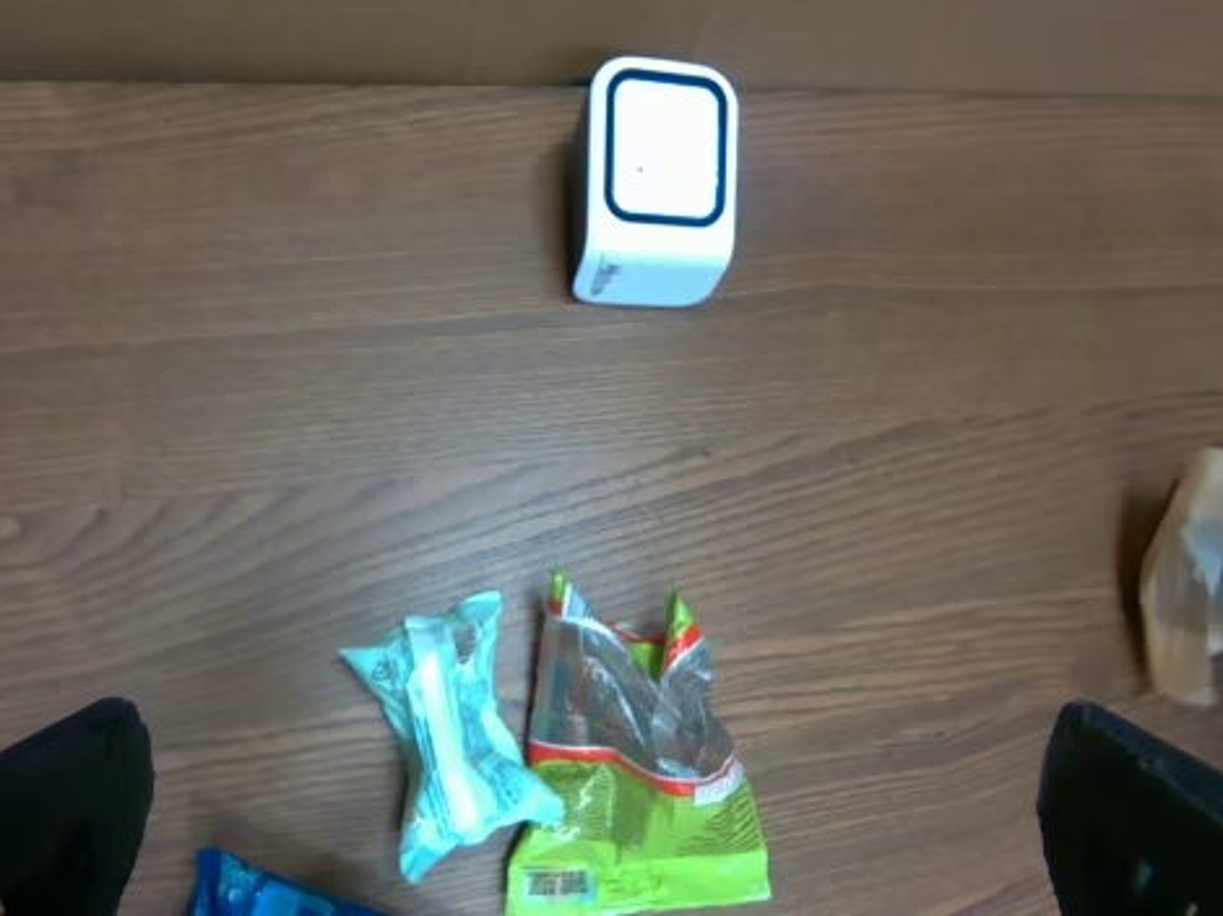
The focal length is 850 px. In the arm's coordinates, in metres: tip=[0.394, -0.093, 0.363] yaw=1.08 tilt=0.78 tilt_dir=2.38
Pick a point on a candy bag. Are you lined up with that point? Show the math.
Candy bag: pixel (428, 670)
Where the gripper would land if lowered vertically: (401, 712)
Error right in the image ≈ 0.011 m
Error up in the image ≈ 0.020 m
Image right, in the arm's axes = (cos(yaw), sin(yaw)) = (cos(1.08), sin(1.08)) = (0.471, 0.882)
Image up, in the arm's axes = (-sin(yaw), cos(yaw)) = (-0.882, 0.471)
Move = error right × image right + error up × image up = 0.011 × (0.471, 0.882) + 0.020 × (-0.882, 0.471) = (-0.012, 0.019) m
Target = tip + move = (0.394, -0.093) + (-0.012, 0.019) = (0.382, -0.074) m
Length of the move = √((-0.012)² + 0.019²) = 0.022 m
Lined up (within 0.02 m)? 0.022 ≥ 0.02, so no
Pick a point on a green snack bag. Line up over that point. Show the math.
Green snack bag: pixel (651, 847)
Where the gripper would land if lowered vertically: (401, 712)
Error right in the image ≈ 0.129 m
Error up in the image ≈ -0.065 m
Image right, in the arm's axes = (cos(yaw), sin(yaw)) = (cos(1.08), sin(1.08)) = (0.471, 0.882)
Image up, in the arm's axes = (-sin(yaw), cos(yaw)) = (-0.882, 0.471)
Move = error right × image right + error up × image up = 0.129 × (0.471, 0.882) + (-0.065) × (-0.882, 0.471) = (0.118, 0.083) m
Target = tip + move = (0.394, -0.093) + (0.118, 0.083) = (0.512, -0.010) m
Length of the move = √(0.118² + 0.083²) = 0.144 m
Lined up already (within 0.02 m)? 0.144 ≥ 0.02, so no
